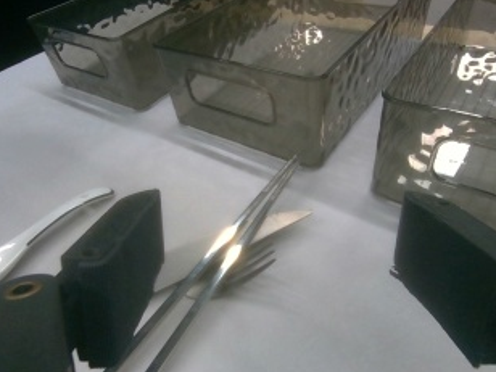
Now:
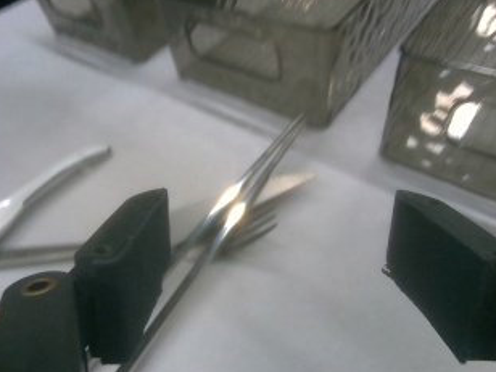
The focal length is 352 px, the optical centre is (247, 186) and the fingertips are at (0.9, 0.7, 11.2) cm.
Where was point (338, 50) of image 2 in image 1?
[328, 96]
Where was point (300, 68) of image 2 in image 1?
[293, 112]
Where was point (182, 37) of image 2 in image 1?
[183, 87]
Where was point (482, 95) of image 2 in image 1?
[462, 134]
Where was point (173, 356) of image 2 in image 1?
out of view
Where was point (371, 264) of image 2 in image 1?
[370, 297]
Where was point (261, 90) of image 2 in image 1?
[257, 134]
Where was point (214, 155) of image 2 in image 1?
[213, 195]
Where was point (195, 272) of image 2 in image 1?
[195, 309]
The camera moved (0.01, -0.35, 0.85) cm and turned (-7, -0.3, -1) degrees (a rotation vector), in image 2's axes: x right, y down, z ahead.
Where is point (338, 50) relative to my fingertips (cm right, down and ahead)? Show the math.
Match in image 1: (328, 96)
Lens distortion: small
Without the rotation = (328, 96) rotated by (7, 0.3, 1) degrees = (335, 50)
Parallax in x = 335 - 338 = -3 px, too small to triangulate
Depth ≈ 21.1 cm
Right of the camera = (x - centre x) * depth / focal length = (338 - 247) * 21.1 / 352 = 5.5 cm
Down from the camera = (y - centre y) * depth / focal length = (50 - 186) * 21.1 / 352 = -8.2 cm
From the fingertips = (right, down, depth) - fingertips = (5.5, -8.2, 21.1) - (0.9, 0.7, 11.2) = (4.6, -8.9, 9.9) cm
Between the fingers? no
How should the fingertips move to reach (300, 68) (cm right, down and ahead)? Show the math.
Match in image 1: (293, 112)
Lens distortion: small
Without the rotation = (293, 112) rotated by (7, 0.3, 1) degrees = (298, 66)
Parallax in x = 298 - 300 = -2 px, too small to triangulate
Depth ≈ 22.1 cm
Right of the camera = (x - centre x) * depth / focal length = (300 - 247) * 22.1 / 352 = 3.3 cm
Down from the camera = (y - centre y) * depth / focal length = (68 - 186) * 22.1 / 352 = -7.4 cm
From the fingertips = (right, down, depth) - fingertips = (3.3, -7.4, 22.1) - (0.9, 0.7, 11.2) = (2.4, -8.1, 10.9) cm
Between the fingers? no
